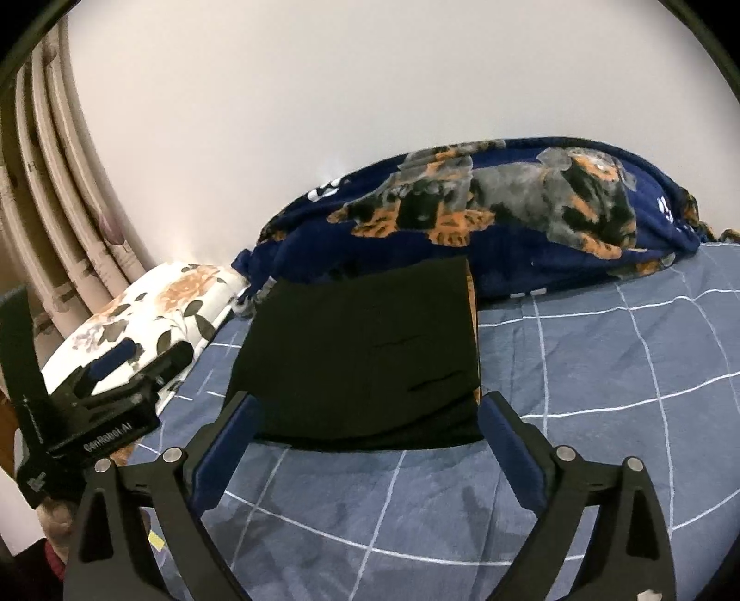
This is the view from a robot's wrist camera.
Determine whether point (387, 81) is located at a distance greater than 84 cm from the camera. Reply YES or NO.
NO
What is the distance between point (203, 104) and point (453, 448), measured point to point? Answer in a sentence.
The vector from point (203, 104) to point (453, 448) has a length of 72.6 cm.
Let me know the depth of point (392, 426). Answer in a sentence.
In camera coordinates, point (392, 426) has a depth of 22.2 cm.
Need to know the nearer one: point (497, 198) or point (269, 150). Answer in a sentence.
Weighing point (497, 198) against point (269, 150) for camera distance, the nearer is point (497, 198).
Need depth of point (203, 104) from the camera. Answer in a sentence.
Judging by eye, point (203, 104) is 40.5 cm from the camera.
